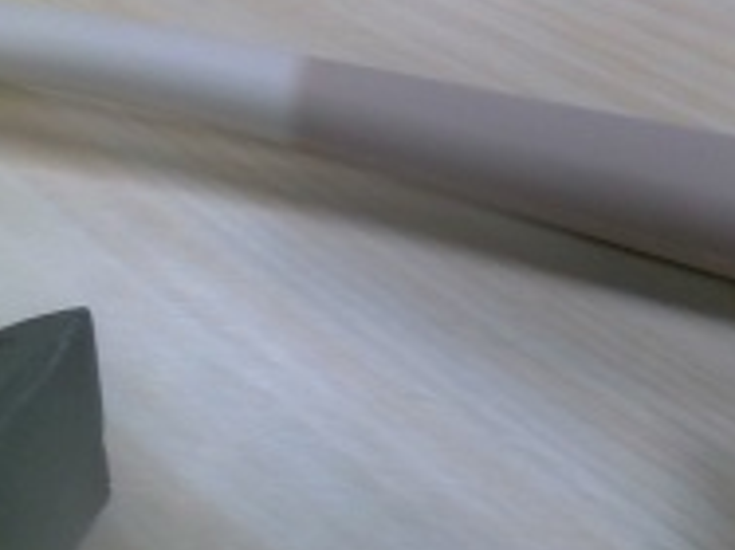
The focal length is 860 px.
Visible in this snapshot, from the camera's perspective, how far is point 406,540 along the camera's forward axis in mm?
109

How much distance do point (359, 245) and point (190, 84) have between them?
0.038m

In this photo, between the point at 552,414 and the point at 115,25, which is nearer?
the point at 552,414

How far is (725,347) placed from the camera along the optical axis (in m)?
0.122

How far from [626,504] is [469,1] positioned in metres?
0.094

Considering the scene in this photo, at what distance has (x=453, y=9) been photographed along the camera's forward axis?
157mm

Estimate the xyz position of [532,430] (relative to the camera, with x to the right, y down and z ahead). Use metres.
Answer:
(0.023, 0.021, 0.116)

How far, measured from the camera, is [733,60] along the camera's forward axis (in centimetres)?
14.9

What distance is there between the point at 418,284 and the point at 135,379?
4.3cm

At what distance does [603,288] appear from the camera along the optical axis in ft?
0.416

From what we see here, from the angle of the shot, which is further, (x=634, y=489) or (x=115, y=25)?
(x=115, y=25)

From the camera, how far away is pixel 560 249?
13.0 cm

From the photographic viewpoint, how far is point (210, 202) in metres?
0.137

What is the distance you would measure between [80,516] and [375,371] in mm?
46

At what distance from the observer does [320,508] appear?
112mm

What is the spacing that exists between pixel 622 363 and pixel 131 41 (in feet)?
0.305

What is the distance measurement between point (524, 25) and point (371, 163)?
0.147 feet

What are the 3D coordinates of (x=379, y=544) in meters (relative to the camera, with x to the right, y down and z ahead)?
(0.002, 0.035, 0.109)

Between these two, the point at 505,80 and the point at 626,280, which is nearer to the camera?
the point at 626,280

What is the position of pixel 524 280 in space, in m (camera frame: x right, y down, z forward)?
(0.024, 0.001, 0.128)

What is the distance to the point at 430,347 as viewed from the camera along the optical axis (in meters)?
0.123
